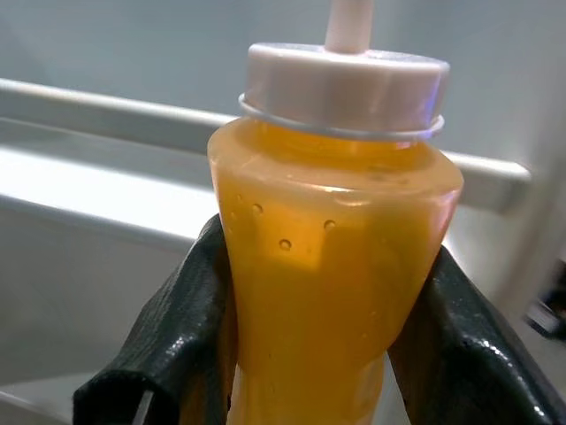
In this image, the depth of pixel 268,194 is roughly 0.06 meters.
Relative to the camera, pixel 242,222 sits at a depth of 0.06 meters.
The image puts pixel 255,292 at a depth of 0.06 meters.
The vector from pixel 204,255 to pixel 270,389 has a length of 0.03 meters.
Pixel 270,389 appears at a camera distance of 0.07 meters.
